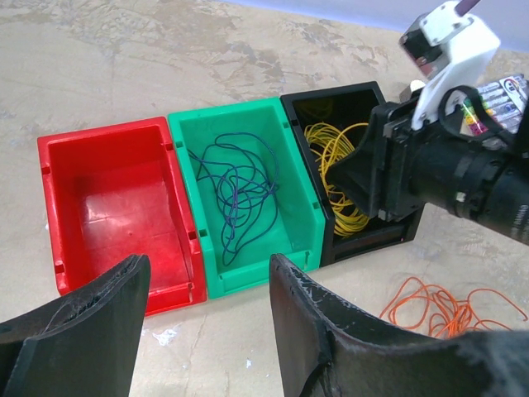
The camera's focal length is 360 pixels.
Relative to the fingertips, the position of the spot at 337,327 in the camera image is lower.
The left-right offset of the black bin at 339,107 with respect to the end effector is 14.2 cm right.
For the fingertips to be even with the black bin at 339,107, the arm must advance 28.6 cm.
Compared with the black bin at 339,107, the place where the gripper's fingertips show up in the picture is lower.
